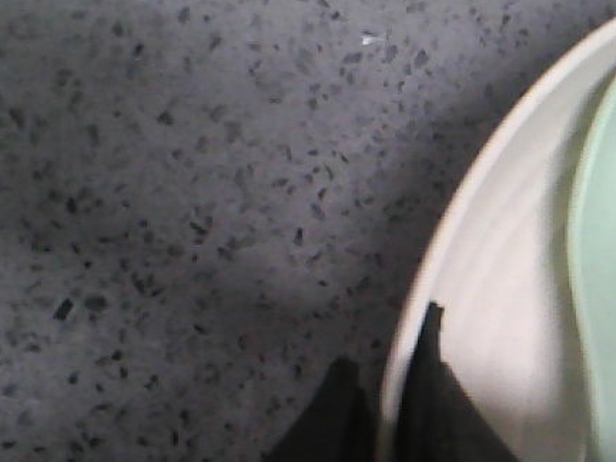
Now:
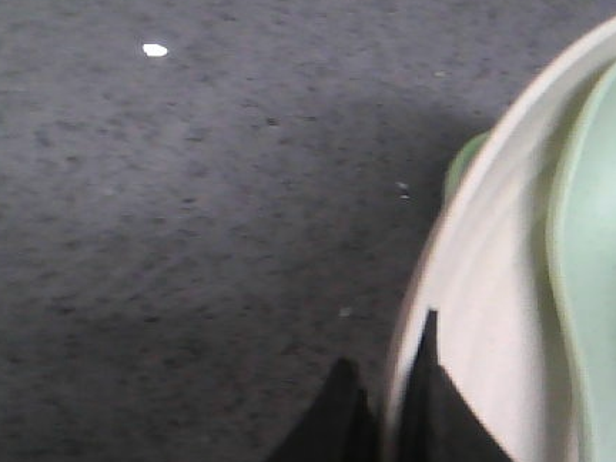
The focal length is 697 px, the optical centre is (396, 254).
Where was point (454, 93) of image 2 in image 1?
out of view
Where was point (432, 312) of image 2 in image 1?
moved
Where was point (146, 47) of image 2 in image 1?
out of view
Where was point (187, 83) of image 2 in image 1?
out of view
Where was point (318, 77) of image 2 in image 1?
out of view
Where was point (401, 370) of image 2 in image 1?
moved
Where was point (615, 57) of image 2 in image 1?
moved
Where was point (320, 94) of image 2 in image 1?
out of view
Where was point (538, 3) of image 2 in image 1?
out of view
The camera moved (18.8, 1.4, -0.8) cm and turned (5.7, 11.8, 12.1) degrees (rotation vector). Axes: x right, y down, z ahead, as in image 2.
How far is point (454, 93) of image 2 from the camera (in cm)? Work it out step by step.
Match in image 1: out of view, so can't triangulate
Depth ≈ 32.8 cm
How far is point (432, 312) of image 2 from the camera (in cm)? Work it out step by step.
Match in image 1: it moved, so can't triangulate
Depth ≈ 12.1 cm
